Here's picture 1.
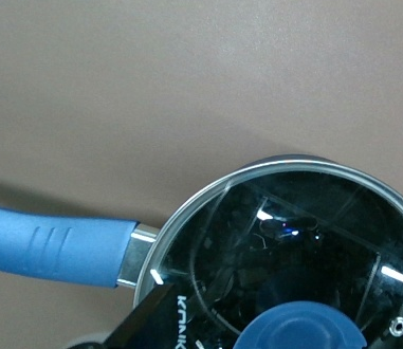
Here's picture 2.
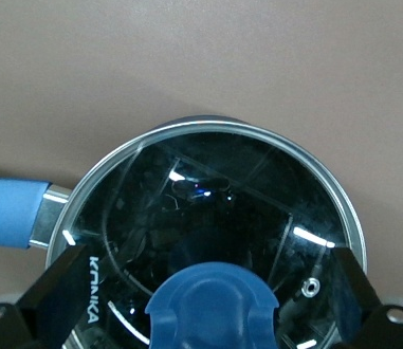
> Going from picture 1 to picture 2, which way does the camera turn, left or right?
right
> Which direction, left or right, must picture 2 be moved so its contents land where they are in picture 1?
right
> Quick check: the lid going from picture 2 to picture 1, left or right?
right
